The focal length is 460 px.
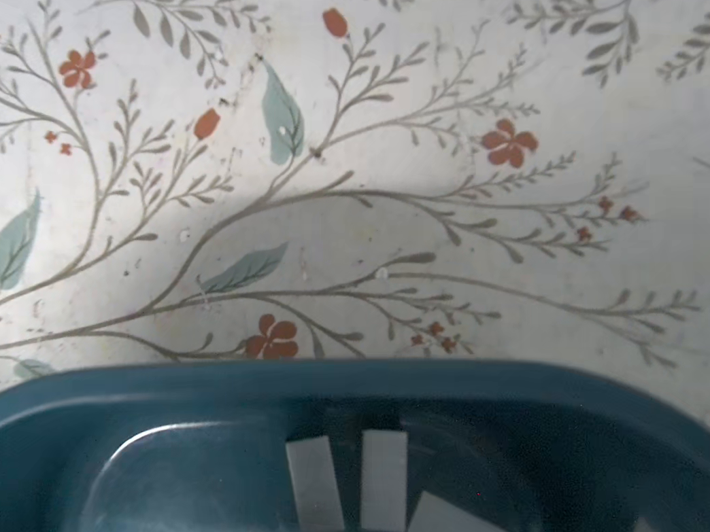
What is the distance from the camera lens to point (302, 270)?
0.14 m

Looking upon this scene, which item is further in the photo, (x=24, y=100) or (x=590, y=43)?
(x=590, y=43)

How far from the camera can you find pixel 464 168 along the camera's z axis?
155 millimetres

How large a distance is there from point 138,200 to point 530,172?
0.394 ft

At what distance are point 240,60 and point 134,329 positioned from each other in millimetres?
88

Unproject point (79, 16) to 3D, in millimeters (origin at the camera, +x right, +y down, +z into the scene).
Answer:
(-92, -79, 143)

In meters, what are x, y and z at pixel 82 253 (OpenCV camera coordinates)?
(-0.088, -0.004, 0.132)

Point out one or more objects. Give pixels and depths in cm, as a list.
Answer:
- blue tray [100, 393]: 6.7 cm

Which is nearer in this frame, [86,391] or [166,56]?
[86,391]

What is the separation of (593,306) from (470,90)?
70mm

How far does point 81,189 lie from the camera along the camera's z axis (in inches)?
5.30

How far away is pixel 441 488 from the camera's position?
13.5 centimetres

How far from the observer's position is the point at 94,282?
0.13 meters

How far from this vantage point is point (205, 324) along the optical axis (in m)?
0.14

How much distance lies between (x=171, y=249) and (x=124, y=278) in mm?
18

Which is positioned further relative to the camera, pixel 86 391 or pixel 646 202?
pixel 646 202

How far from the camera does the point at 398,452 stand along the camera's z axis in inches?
5.22

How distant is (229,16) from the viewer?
0.15m
